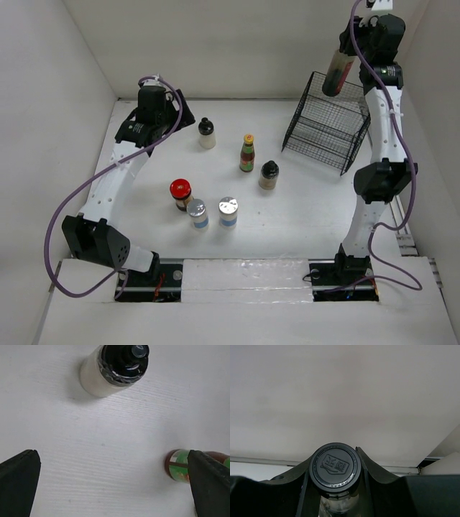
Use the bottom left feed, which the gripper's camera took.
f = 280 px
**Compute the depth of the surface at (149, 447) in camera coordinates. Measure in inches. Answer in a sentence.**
The surface at (149, 447) sits 17.6 inches from the camera.

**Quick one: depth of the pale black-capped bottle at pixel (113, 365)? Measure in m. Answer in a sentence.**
The pale black-capped bottle at pixel (113, 365) lies at roughly 0.314 meters from the camera.

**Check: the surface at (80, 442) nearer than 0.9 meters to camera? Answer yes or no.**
yes

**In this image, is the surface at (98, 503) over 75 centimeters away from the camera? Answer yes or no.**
no

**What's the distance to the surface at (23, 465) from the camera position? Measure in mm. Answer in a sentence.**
In camera coordinates, the surface at (23, 465) has a depth of 127 millimeters.

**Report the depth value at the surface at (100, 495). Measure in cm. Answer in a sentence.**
Looking through the camera, the surface at (100, 495) is about 41.8 centimeters away.

